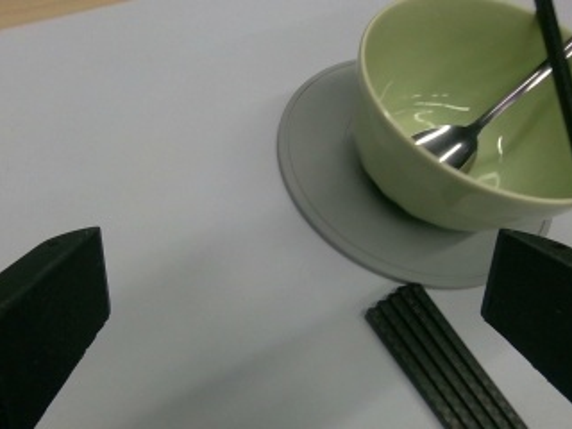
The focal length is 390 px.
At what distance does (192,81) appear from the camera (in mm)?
240

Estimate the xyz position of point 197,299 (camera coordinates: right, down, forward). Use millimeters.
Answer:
(-41, 39, 175)

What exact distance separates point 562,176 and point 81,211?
0.234 meters

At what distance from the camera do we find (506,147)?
22.2 centimetres

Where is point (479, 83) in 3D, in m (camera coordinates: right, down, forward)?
(0.109, -0.074, 0.226)

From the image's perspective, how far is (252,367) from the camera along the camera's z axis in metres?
0.165

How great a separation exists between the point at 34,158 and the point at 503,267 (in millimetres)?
217

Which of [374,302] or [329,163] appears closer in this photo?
[374,302]

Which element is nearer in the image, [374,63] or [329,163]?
[374,63]

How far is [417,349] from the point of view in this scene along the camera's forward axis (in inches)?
6.89

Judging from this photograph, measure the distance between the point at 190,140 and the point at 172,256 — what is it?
7.1 cm

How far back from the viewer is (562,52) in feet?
0.583

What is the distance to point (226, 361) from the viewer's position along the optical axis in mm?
165

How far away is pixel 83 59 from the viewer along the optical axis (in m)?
0.236

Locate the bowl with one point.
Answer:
(499,115)

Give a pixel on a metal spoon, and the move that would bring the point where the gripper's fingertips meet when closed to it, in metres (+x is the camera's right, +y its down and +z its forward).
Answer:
(462, 134), offset (0.086, -0.048, 0.087)

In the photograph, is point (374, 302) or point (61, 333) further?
point (374, 302)

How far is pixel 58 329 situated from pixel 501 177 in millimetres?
222

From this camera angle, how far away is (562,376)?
73mm

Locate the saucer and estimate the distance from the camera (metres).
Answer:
[329, 188], 0.209 metres
